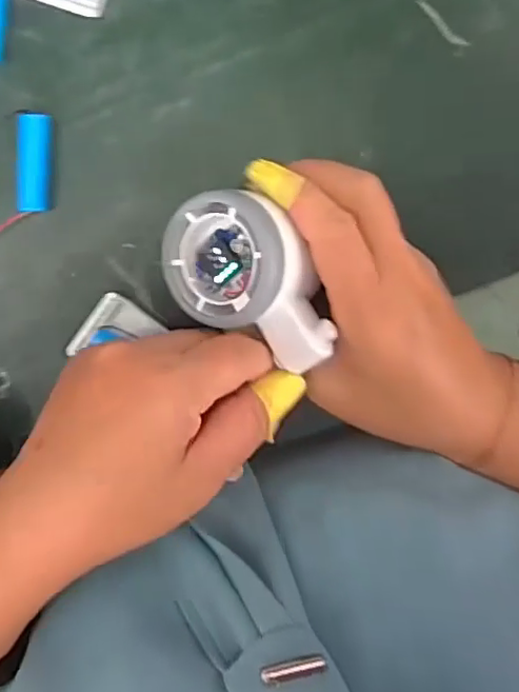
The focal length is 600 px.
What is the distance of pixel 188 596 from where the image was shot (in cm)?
27.1

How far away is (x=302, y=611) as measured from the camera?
26.4 cm

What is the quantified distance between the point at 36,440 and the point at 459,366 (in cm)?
18.3

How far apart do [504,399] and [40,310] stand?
0.227 m

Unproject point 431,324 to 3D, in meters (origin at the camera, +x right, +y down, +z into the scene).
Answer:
(0.069, -0.013, 0.268)

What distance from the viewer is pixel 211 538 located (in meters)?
0.283

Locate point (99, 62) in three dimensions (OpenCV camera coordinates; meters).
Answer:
(-0.084, -0.149, 0.281)

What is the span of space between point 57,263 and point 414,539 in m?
0.207

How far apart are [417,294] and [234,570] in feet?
0.451

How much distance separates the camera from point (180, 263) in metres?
0.268

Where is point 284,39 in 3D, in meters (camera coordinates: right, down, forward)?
(0.013, -0.159, 0.287)

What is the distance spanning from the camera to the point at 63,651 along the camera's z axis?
26.7cm

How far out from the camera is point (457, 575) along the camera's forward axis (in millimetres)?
266

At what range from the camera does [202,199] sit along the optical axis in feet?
0.833

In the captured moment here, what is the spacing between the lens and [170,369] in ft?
0.760

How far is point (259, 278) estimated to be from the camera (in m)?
0.249
